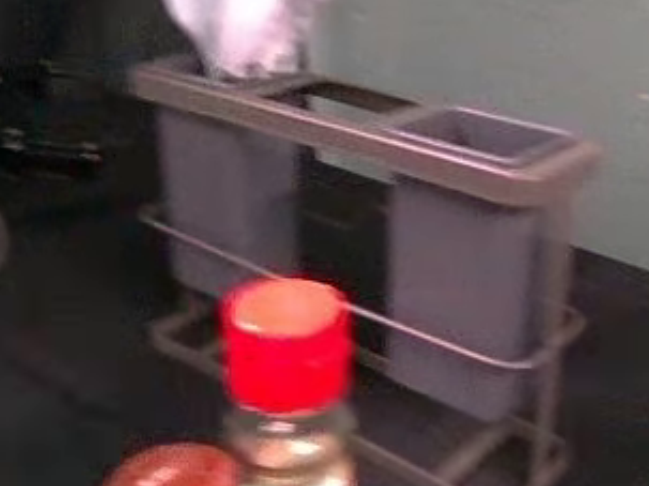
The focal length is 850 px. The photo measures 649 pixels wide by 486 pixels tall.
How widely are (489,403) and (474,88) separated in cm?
68.7

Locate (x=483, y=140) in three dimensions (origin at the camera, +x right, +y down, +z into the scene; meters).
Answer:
(0.069, -0.045, 0.362)

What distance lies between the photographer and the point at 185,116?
0.427 m

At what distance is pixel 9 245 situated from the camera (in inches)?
24.17

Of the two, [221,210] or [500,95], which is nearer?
[221,210]

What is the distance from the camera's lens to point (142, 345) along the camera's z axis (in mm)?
504

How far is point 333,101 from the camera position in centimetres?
42.4

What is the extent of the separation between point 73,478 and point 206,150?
0.547 ft

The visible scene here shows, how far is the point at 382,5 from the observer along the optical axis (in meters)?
1.044

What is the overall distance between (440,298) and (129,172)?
1.432ft

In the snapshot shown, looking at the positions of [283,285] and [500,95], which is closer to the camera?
[283,285]

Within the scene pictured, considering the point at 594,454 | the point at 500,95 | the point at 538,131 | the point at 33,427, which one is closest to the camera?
the point at 538,131

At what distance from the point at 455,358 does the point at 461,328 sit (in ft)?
0.051

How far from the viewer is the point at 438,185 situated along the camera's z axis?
0.332 m

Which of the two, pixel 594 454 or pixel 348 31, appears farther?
pixel 348 31

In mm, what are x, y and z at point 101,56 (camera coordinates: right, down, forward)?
(-267, -226, 1054)

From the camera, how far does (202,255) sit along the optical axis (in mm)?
457

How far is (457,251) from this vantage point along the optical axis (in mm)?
336

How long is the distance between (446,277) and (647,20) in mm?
590

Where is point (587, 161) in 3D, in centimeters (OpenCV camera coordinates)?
(10.2, -3.2, 31.8)

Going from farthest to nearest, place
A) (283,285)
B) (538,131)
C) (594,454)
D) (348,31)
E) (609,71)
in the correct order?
1. (348,31)
2. (609,71)
3. (594,454)
4. (538,131)
5. (283,285)

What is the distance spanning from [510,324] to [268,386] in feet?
0.498

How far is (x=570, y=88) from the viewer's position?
2.949 feet
